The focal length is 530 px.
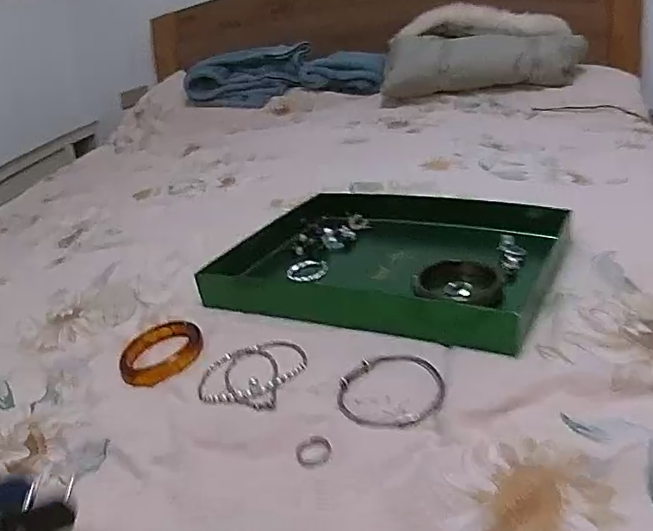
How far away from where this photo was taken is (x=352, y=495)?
0.851ft

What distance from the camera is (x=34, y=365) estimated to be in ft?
1.519

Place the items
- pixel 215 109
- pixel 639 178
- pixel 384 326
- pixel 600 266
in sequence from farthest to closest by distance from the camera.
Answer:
pixel 215 109
pixel 639 178
pixel 600 266
pixel 384 326

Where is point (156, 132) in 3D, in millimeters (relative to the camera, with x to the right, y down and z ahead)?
(-580, -462, 1691)

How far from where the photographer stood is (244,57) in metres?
1.694

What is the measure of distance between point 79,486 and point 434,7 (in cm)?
183.9

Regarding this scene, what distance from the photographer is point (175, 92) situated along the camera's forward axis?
1814mm

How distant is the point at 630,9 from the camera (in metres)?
1.481

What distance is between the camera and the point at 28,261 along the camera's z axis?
0.811m

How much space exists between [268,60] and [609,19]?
1.135m

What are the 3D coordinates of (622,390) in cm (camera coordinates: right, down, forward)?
(17.9, 7.1, 28.2)

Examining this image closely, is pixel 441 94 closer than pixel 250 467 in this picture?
No

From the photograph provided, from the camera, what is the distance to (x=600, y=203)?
0.601 meters

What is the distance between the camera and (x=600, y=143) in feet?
3.000

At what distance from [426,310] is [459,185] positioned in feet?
1.247

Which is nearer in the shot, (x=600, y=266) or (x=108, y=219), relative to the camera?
(x=600, y=266)

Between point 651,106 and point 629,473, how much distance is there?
184.2 centimetres

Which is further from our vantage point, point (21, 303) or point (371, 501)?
point (21, 303)

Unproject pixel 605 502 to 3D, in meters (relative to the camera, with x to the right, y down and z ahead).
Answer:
(0.132, 0.111, 0.211)

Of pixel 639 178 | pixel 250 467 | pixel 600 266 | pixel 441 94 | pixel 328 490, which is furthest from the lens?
pixel 441 94

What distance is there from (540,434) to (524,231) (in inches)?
11.84

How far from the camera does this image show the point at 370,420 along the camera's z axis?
0.312m

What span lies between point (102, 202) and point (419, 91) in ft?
2.778
